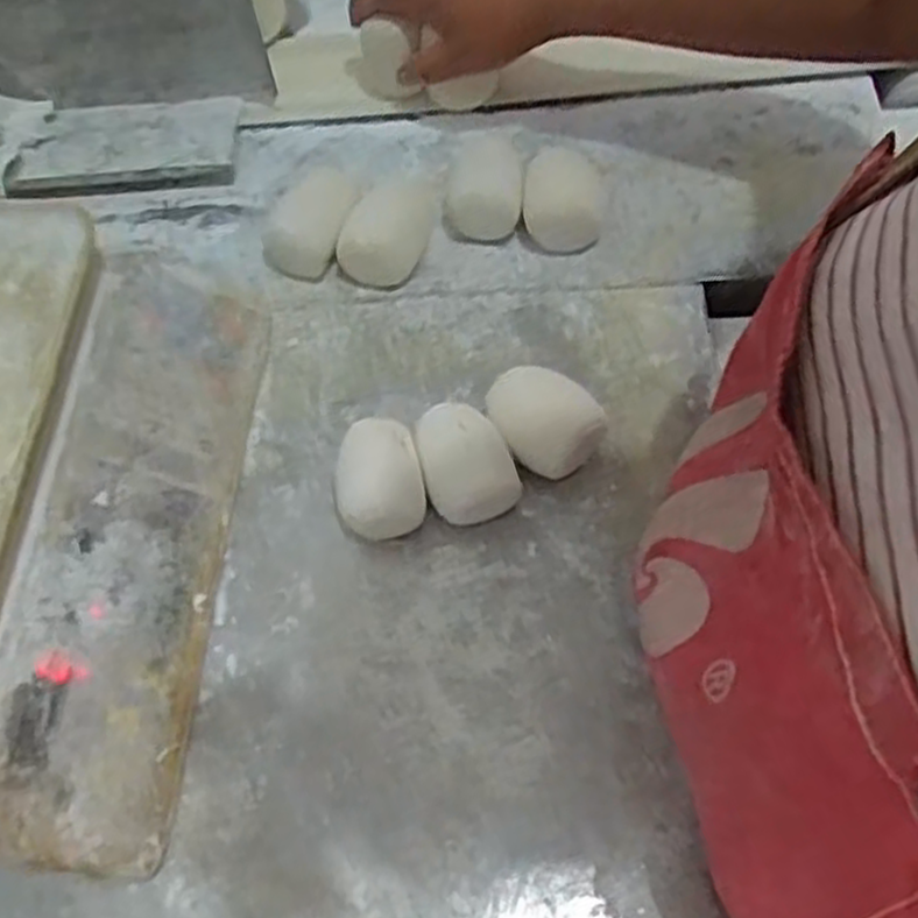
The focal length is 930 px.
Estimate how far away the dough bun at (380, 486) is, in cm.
52.1
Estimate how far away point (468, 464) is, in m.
0.502
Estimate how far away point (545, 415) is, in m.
0.512
